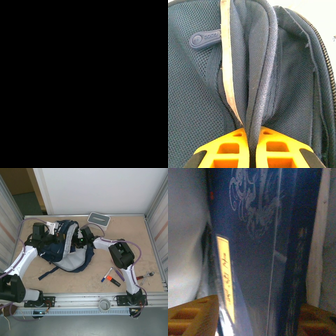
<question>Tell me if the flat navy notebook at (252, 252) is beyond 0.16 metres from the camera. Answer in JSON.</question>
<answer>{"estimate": false}</answer>
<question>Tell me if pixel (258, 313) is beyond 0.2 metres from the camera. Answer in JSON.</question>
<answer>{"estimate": false}</answer>
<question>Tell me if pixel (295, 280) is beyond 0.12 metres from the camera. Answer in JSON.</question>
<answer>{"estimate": false}</answer>
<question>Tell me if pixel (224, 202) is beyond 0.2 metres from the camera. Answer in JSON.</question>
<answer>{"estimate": false}</answer>
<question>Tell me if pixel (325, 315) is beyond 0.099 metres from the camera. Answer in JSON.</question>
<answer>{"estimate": false}</answer>
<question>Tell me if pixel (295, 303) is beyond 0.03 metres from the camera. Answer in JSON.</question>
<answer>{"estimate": true}</answer>
